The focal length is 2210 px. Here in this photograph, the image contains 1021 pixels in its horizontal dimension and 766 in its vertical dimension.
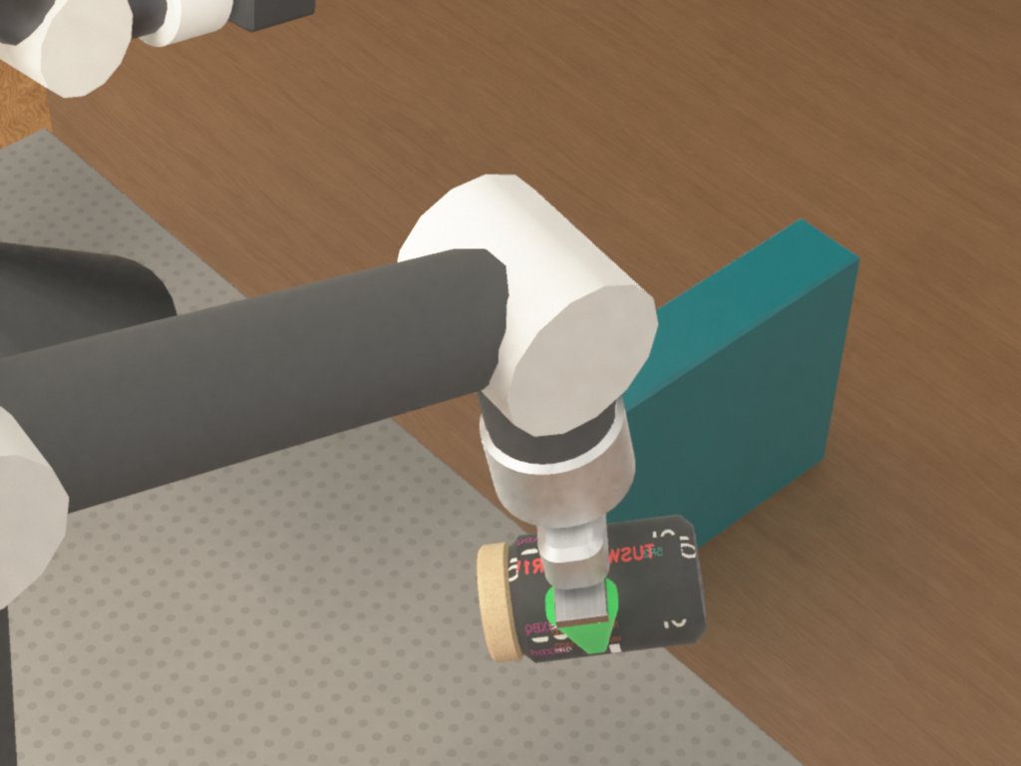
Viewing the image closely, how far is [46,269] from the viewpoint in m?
0.999

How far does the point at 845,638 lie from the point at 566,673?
959mm

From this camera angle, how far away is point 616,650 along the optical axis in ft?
3.474

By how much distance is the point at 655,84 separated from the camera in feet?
9.064

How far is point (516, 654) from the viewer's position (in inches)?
41.75

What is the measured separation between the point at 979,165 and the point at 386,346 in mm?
1941

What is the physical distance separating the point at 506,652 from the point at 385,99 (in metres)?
1.744

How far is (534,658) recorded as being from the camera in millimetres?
1059

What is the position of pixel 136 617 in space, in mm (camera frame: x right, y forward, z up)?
(-213, 1257, -134)

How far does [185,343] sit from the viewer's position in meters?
0.795

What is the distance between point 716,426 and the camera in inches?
82.48

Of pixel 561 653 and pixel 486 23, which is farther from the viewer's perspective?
pixel 486 23

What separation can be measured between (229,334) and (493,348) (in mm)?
120

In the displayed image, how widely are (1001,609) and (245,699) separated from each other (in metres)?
1.148

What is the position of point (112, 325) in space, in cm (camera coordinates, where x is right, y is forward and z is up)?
(-18.1, 100.5, 2.6)

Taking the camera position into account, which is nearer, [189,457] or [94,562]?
[189,457]

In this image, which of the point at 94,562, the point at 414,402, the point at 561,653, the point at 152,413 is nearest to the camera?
the point at 152,413

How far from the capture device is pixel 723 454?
7.016 feet

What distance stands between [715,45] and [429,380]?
2.032 meters

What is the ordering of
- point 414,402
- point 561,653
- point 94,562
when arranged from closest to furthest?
point 414,402 → point 561,653 → point 94,562

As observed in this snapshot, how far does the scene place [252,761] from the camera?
46.81 inches

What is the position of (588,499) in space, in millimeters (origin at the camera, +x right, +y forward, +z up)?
(34, 972, -51)
